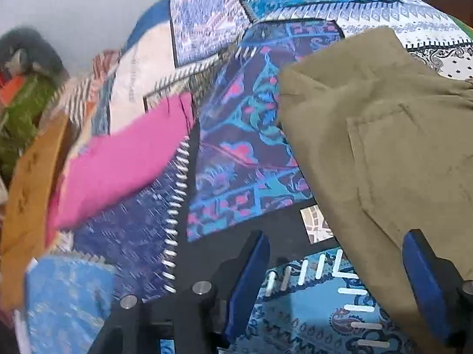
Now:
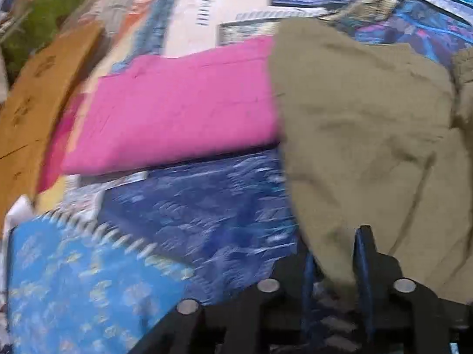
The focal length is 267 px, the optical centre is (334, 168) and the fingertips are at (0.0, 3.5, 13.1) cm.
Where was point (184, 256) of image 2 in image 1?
[117, 259]
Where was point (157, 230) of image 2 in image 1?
[104, 247]
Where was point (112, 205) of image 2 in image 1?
[79, 238]
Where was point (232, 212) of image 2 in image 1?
[138, 222]
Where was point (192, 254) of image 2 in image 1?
[120, 257]
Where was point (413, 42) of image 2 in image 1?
[255, 61]
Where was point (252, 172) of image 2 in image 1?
[149, 194]
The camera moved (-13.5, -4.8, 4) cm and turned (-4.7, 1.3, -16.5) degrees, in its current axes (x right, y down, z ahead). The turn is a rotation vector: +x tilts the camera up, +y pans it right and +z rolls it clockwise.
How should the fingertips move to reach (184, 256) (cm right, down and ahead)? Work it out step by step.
In image 1: (117, 259)
Lens distortion: too large to triangulate
Depth: about 14.4 cm
Right of the camera: about -9.6 cm
Down from the camera: about 5.6 cm
From the fingertips = (right, down, depth) - fingertips = (-9.6, 5.6, 14.4) - (0.0, 3.5, 13.1) = (-9.6, 2.1, 1.3) cm
Between the fingers? no
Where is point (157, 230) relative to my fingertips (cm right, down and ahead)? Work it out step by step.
In image 1: (104, 247)
Lens distortion: too large to triangulate
Depth: about 14.9 cm
Right of the camera: about -12.1 cm
Down from the camera: about 4.2 cm
From the fingertips = (right, down, depth) - fingertips = (-12.1, 4.2, 14.9) - (0.0, 3.5, 13.1) = (-12.1, 0.7, 1.8) cm
Between the fingers? no
